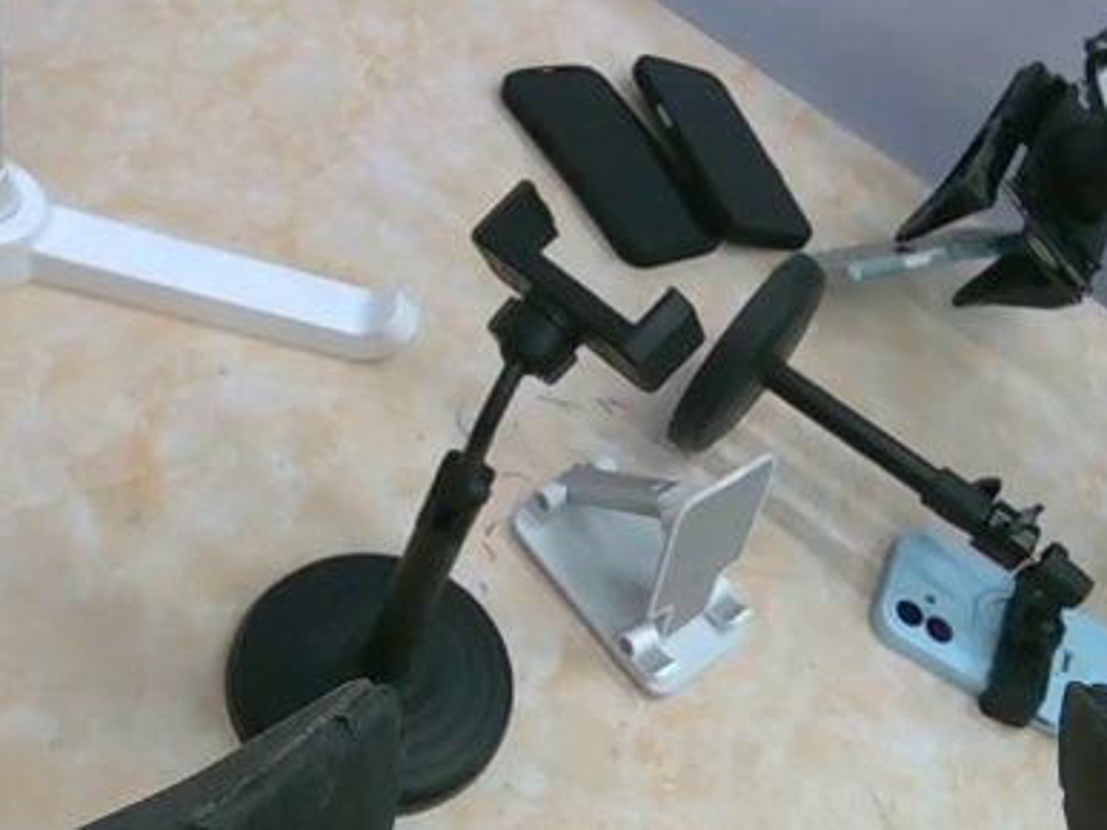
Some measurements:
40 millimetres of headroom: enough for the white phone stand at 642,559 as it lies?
no

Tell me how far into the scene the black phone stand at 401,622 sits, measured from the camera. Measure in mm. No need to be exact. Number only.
450

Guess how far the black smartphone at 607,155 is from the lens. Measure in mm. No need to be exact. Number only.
722

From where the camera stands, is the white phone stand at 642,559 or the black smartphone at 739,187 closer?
white phone stand

